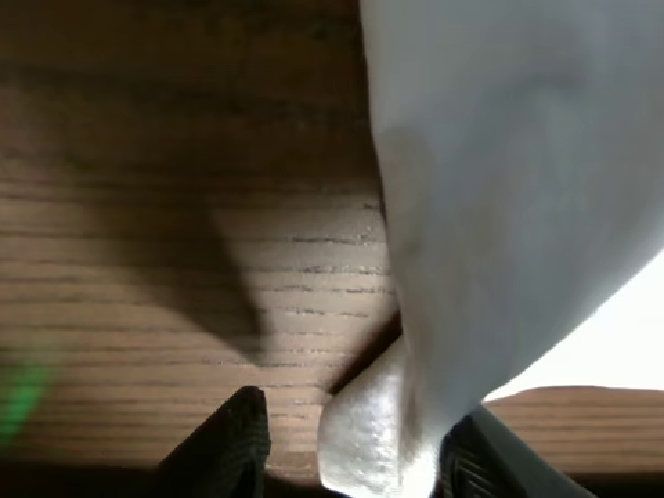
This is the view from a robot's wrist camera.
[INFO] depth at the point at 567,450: 13.0 cm
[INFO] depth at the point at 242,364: 10.4 cm
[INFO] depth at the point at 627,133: 6.6 cm
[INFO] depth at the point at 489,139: 6.7 cm
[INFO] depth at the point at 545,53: 6.0 cm
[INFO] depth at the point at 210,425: 7.5 cm
